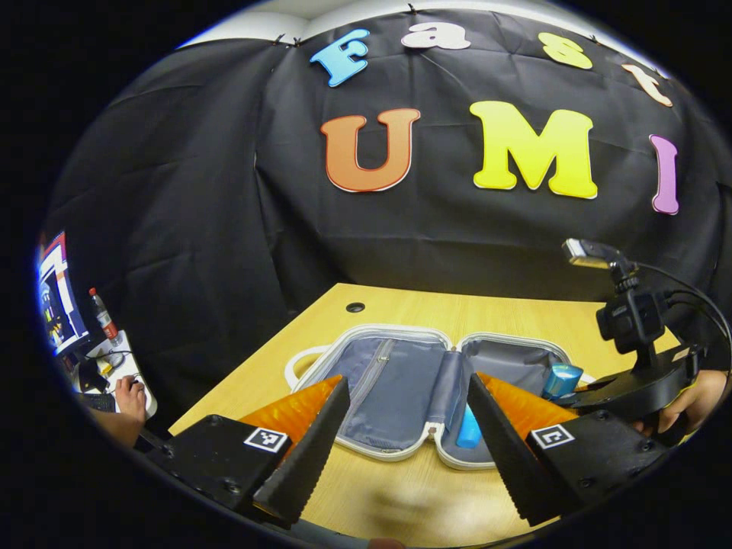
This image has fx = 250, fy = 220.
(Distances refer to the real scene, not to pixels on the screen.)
- d(the spot at (409, 390), the spot at (438, 297)): 39 cm
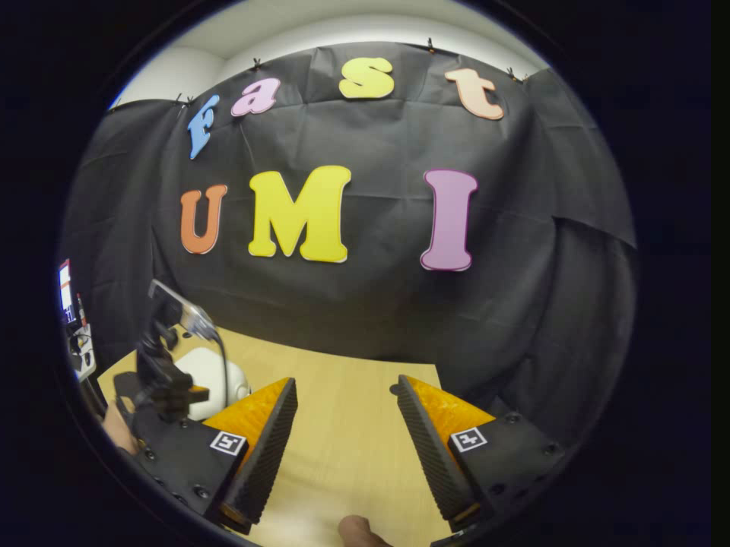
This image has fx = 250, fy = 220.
- d(the spot at (274, 167), the spot at (416, 125)): 47 cm
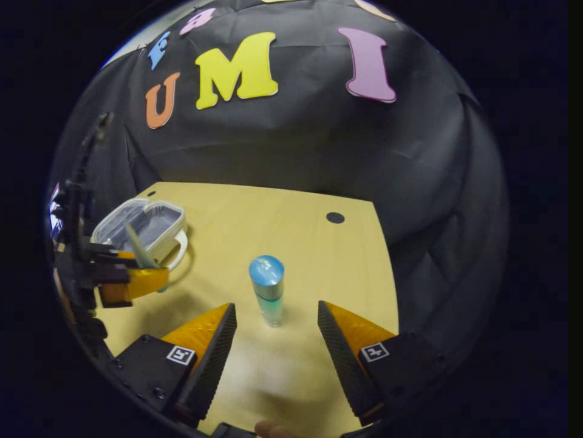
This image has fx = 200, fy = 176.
- d(the spot at (332, 202), the spot at (282, 130)): 32 cm
